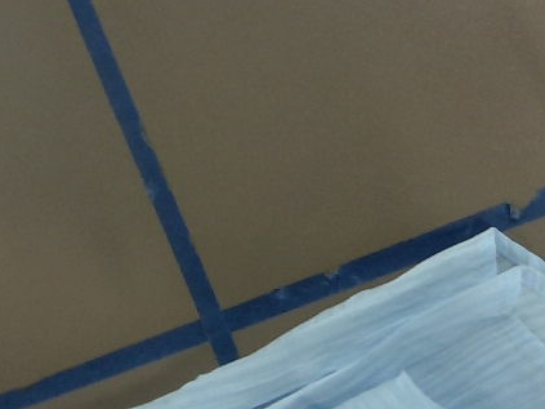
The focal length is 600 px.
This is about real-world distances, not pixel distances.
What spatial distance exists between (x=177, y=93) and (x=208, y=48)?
2.2 centimetres

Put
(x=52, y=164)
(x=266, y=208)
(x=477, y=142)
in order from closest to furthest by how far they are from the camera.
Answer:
(x=477, y=142) < (x=266, y=208) < (x=52, y=164)

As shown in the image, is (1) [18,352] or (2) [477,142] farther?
(1) [18,352]

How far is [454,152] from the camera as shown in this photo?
216 mm

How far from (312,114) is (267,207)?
4.0 cm

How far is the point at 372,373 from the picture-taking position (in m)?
0.225

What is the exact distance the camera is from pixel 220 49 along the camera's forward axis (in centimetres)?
23.4

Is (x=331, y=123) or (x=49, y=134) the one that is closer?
(x=331, y=123)

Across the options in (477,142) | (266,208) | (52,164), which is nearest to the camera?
(477,142)

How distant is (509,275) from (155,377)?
145mm

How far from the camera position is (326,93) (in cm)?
22.6

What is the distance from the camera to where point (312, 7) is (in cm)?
22.5

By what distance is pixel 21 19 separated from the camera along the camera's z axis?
0.828ft

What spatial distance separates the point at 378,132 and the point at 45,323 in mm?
160

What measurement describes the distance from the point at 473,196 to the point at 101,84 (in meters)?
0.155

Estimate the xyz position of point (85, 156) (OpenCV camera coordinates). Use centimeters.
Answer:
(-7.8, -2.0, 25.1)

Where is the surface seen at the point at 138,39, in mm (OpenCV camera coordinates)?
(-55, -68, 241)

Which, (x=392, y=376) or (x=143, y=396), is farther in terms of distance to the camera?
(x=143, y=396)

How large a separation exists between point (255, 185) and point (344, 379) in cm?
8.1

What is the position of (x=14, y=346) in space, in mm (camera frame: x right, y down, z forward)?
(-110, 60, 264)

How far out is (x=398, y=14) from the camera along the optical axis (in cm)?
21.7

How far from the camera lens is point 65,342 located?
0.847 feet

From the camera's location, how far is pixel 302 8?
226mm
